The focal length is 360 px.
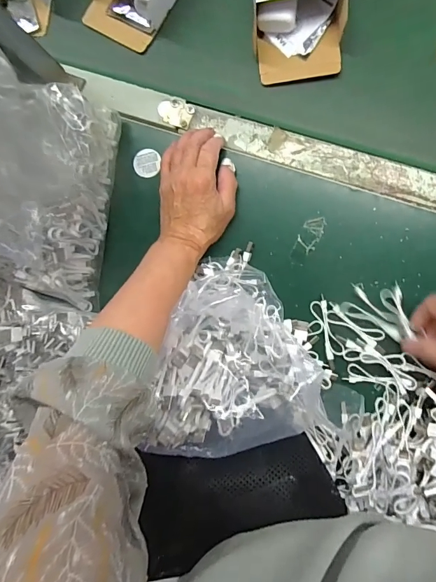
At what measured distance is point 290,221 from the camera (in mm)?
399

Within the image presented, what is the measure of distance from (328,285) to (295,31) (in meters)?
0.301

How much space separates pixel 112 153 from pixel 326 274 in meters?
0.282

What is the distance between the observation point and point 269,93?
1.329 ft

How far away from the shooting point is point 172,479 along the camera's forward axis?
0.400 meters

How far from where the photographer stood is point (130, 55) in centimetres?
44.0

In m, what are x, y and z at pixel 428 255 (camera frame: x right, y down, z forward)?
(0.232, -0.041, 0.365)

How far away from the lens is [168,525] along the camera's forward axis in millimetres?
397

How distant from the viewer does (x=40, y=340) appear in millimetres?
370

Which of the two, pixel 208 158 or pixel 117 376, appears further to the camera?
pixel 208 158

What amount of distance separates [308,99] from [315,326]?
0.267 meters

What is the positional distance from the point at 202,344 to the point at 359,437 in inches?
7.44

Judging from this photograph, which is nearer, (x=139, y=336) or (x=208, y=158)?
(x=139, y=336)

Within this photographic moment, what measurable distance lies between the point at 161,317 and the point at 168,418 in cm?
9.9

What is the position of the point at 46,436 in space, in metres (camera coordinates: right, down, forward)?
(-0.099, 0.085, 0.235)

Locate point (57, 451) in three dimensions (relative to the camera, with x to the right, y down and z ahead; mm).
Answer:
(-90, 91, 230)

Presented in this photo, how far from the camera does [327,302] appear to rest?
0.386m

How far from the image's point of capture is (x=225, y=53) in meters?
0.414

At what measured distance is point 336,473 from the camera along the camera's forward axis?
389 mm

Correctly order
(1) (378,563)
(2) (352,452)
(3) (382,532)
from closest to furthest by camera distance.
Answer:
1. (1) (378,563)
2. (3) (382,532)
3. (2) (352,452)

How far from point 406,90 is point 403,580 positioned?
468mm

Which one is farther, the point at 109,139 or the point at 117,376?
the point at 109,139

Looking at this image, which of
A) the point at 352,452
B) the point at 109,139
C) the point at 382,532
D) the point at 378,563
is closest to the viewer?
the point at 378,563
